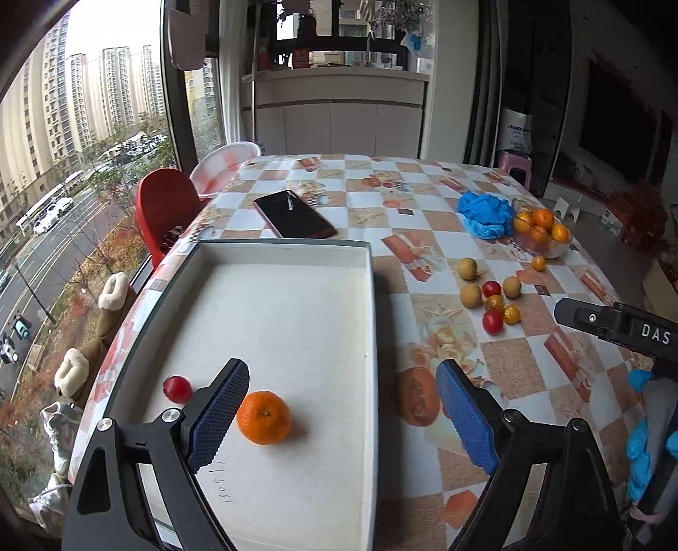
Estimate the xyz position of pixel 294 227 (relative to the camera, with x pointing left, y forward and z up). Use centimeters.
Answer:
(6.6, 35.2, 8.6)

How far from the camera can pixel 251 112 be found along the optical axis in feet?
4.188

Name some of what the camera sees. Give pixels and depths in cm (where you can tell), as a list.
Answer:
- small red tomato [177,389]: 16.4 cm
- black phone [294,214]: 37.9 cm
- red chair [163,207]: 74.9 cm
- white tray [369,296]

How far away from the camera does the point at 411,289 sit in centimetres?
28.0

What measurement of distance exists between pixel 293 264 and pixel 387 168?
40.4 cm

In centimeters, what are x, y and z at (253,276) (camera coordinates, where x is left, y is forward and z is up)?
(10.1, 28.8, 1.6)

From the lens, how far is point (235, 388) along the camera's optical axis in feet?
0.302

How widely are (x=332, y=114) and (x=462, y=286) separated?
4.974ft

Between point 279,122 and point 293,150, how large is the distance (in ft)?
0.701

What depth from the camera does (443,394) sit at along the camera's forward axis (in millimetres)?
97

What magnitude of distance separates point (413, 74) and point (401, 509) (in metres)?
1.781

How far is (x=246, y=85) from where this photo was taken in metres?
1.149

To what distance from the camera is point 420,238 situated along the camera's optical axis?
352mm

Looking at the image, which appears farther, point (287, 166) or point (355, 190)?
point (287, 166)

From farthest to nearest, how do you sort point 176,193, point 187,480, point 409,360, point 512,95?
point 512,95
point 176,193
point 409,360
point 187,480

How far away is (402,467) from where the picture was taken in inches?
5.99

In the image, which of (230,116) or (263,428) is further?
(230,116)

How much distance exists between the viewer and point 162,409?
16.7cm
